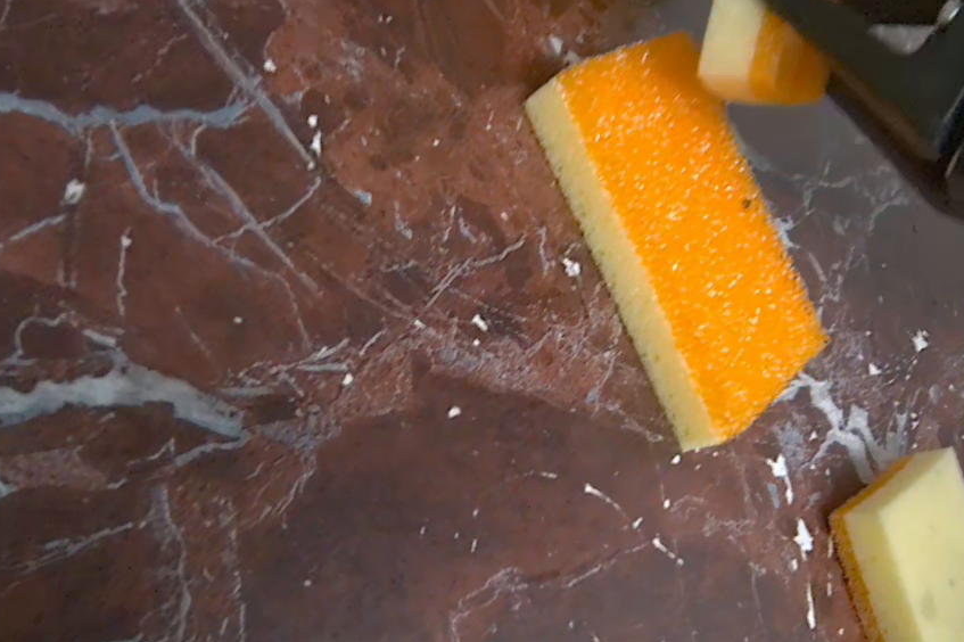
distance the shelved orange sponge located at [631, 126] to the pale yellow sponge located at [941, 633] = 19.7 centimeters
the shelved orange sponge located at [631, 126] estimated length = 11.4 centimeters
